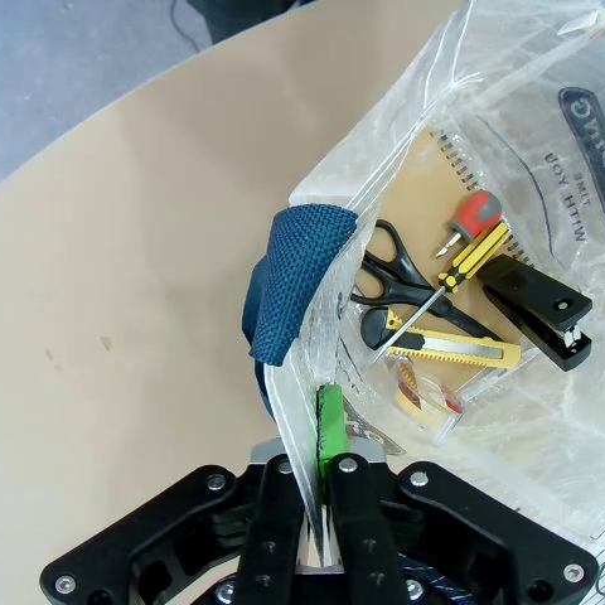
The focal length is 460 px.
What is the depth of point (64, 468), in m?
0.37
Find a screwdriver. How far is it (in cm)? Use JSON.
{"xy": [479, 213], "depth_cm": 33.2}
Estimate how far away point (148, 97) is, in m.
0.38
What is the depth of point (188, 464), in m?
0.38
